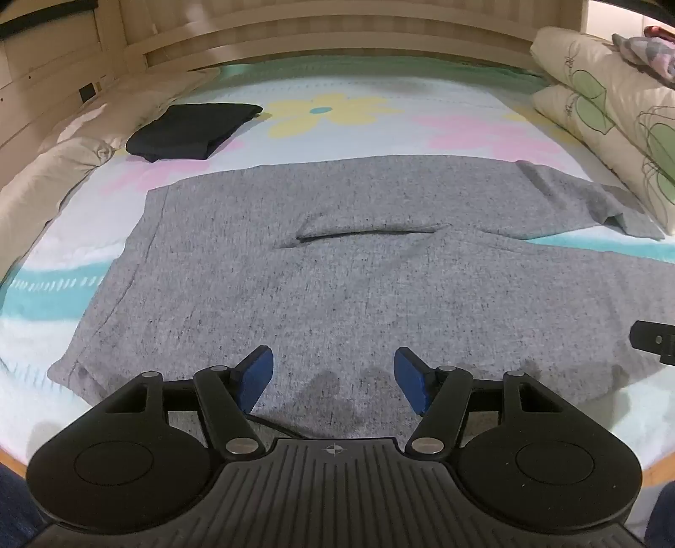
Q1. Depth reading at the spot at pixel (x=409, y=208)?
(a) 336mm (b) 665mm
A1. a

Q2. Where along the depth axis is the spot at pixel (x=448, y=239), counting from the camera?
(a) 1047mm (b) 295mm (c) 1974mm (d) 555mm
A2. b

Q3. Which object has the greater depth, the spot at pixel (x=587, y=149) or the spot at pixel (x=382, y=362)?
(a) the spot at pixel (x=587, y=149) (b) the spot at pixel (x=382, y=362)
A3. a

Q4. the depth at the spot at pixel (x=571, y=256)?
(a) 674mm (b) 275mm (c) 430mm
A4. b

Q5. depth from camera for the spot at pixel (x=327, y=111)
(a) 404mm (b) 573mm (c) 814mm
A5. b

Q6. Tell me how far into the scene the spot at pixel (x=274, y=310) sits, measured from the camera.
(a) 134mm (b) 253mm
A6. b

